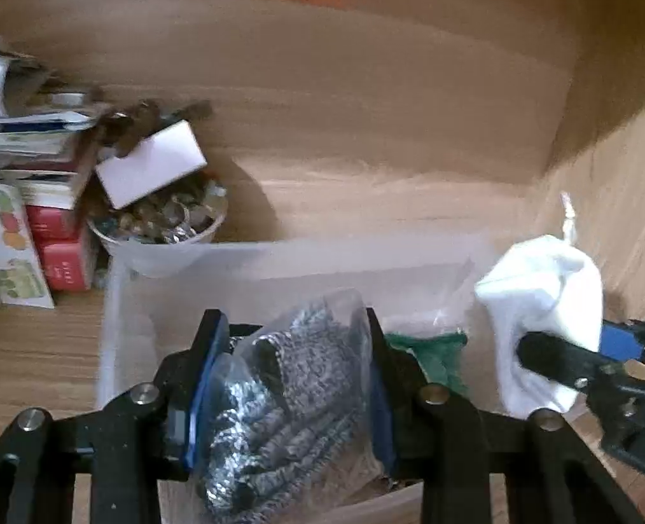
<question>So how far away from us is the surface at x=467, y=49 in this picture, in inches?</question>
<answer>12.8 in</answer>
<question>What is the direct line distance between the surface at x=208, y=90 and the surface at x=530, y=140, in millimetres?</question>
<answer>378 mm</answer>
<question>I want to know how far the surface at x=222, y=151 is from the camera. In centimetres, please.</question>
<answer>32.1 cm</answer>
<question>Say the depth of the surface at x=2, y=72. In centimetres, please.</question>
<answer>12.4 cm</answer>
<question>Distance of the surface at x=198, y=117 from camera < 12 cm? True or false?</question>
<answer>False</answer>
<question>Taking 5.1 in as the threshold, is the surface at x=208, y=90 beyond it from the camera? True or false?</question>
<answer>True</answer>
